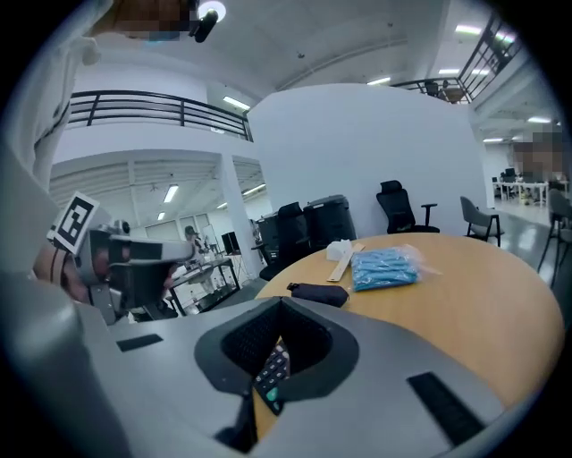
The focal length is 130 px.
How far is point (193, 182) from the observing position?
120.86 inches

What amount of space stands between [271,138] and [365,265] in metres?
2.806

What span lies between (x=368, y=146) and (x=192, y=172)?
3.469 metres

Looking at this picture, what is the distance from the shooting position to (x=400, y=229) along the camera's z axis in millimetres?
1404

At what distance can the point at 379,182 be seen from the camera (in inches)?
64.67

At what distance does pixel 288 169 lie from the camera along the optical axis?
2354mm

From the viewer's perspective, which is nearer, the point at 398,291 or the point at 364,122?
the point at 398,291

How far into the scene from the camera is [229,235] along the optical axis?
9.256 feet

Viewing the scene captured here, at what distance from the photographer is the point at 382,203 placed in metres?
1.534

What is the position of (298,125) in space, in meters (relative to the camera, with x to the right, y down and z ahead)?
(0.263, -1.847, 2.020)

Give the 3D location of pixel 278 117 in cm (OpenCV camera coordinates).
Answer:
(-9.2, -217.6, 215.5)

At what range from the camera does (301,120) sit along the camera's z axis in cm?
195.9

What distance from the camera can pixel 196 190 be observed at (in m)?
3.479

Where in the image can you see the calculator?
[271,370]

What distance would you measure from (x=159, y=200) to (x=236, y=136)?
275.4cm

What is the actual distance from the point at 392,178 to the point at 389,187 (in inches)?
7.04

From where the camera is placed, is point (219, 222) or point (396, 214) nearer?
point (396, 214)

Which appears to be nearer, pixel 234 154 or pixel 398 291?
pixel 398 291
